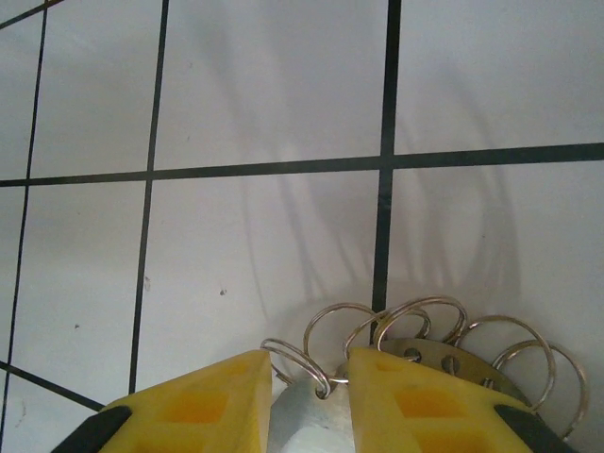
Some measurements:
Q1. Looking at this photo, what's the depth of point (565, 357)? Round it.
A1. about 0.08 meters

Q2. Could you work out the distance between point (327, 371) and point (292, 55)? Round it.
A2. about 0.10 meters

Q3. quick check: point (252, 332) or point (395, 309) closer to cam?
A3. point (395, 309)

Q4. What is the distance between point (252, 332) and point (315, 383), measured point to point? Round it.
A4. about 0.03 meters

Q5. If I drew a straight line from point (395, 309) to point (565, 357), how long would it be? Round it.
A5. about 0.04 meters

Q6. i need the depth for point (292, 55)
Round it.
A6. about 0.12 meters

